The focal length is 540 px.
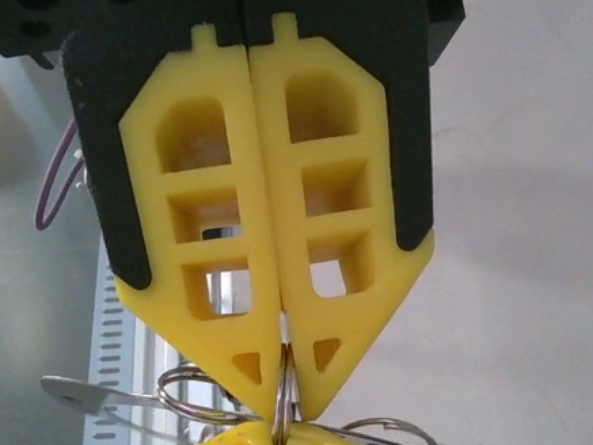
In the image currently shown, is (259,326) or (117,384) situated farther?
(117,384)

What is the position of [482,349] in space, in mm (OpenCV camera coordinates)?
(155, 106, 444)

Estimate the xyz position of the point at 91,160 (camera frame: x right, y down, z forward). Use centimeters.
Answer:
(-3.0, -0.9, 7.7)

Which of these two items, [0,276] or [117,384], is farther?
[0,276]

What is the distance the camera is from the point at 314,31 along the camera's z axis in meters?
0.077

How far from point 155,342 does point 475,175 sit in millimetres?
336

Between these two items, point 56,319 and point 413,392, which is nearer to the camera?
point 413,392

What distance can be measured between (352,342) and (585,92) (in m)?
0.570

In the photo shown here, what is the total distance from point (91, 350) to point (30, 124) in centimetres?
27.3

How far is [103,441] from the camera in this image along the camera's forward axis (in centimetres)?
42.1

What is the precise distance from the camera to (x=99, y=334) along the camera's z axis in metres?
0.464

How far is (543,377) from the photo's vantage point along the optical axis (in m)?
0.431

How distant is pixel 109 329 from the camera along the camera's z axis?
1.528ft

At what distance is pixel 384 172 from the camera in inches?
3.20

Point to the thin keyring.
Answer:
(285, 392)

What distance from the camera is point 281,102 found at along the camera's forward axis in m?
0.078

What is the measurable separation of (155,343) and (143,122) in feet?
1.354

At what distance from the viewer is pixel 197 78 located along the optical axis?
0.076 meters
